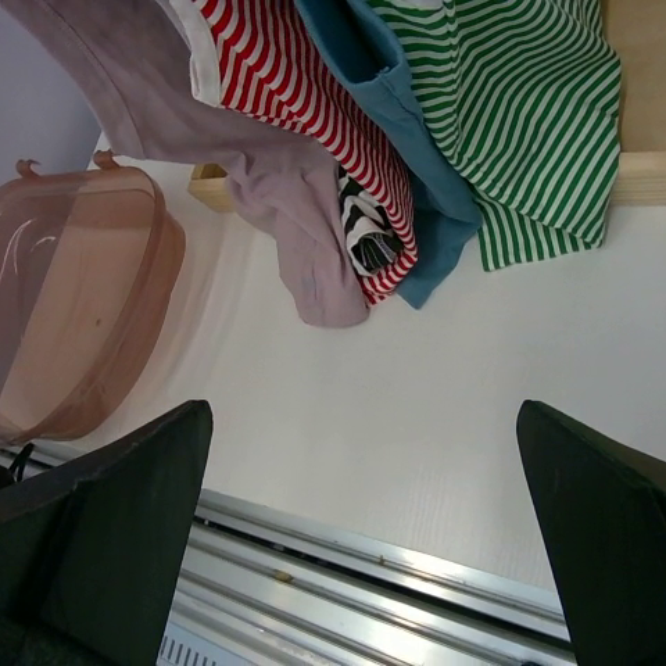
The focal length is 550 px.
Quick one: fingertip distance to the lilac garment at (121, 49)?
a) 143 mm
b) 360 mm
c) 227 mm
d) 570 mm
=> b) 360 mm
